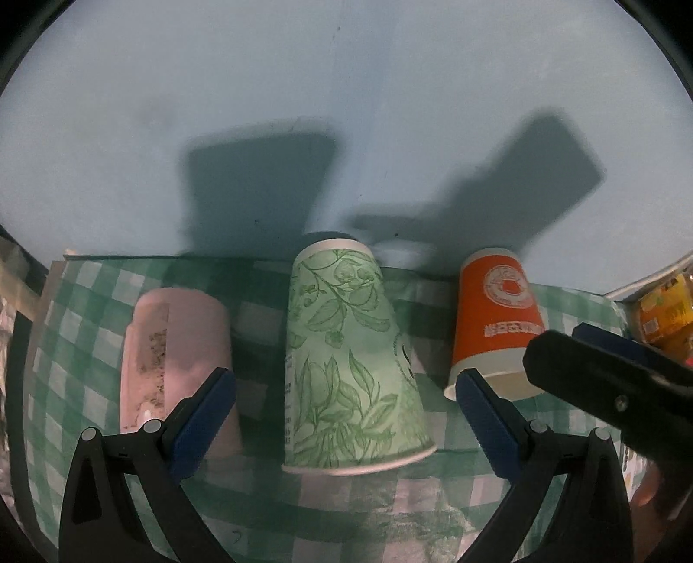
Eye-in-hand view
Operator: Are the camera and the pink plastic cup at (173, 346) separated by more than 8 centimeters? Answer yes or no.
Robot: Yes.
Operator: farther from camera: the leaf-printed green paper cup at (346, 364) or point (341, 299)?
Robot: That would be point (341, 299).
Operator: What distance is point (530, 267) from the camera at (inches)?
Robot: The camera is 8.6 inches from point (530, 267).
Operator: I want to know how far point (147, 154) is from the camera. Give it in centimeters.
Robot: I'd say 11.2 centimeters.
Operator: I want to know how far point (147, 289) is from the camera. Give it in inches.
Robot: Its depth is about 7.6 inches.
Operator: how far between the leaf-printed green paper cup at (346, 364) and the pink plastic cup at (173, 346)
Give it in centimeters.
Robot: My estimate is 9.2 centimeters.
